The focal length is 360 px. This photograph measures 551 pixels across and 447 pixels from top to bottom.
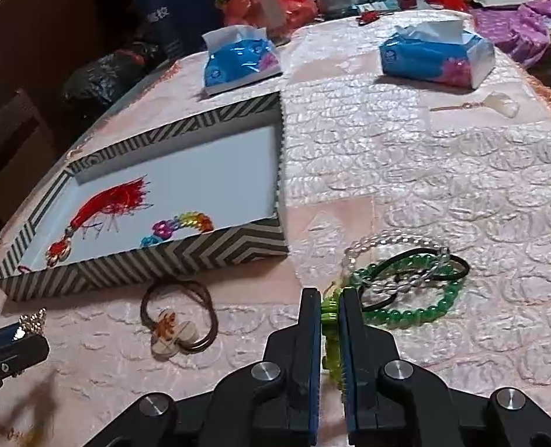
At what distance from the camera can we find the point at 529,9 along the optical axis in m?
1.535

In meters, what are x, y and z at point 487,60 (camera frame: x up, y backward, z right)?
(0.210, -0.371, 0.268)

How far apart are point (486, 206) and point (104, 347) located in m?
0.303

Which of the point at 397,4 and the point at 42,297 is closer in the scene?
the point at 42,297

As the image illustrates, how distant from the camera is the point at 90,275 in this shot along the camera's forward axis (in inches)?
10.81

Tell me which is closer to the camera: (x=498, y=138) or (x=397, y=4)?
(x=498, y=138)

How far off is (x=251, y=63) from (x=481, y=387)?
0.555 metres

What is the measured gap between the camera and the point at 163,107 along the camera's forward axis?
61.8cm

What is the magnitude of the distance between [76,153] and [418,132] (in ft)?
1.941

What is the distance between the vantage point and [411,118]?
1.148 feet

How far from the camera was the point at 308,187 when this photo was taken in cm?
31.0

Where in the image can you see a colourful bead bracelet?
(330,317)

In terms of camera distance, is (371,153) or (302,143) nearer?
(371,153)

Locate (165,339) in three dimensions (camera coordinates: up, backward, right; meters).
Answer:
(-0.077, -0.226, -0.075)

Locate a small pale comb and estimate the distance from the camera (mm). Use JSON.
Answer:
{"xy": [488, 104], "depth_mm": 331}

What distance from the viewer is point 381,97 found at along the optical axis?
40.3 cm

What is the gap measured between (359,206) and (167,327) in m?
0.168

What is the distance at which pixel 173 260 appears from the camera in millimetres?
260

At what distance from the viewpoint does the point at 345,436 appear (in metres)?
0.153
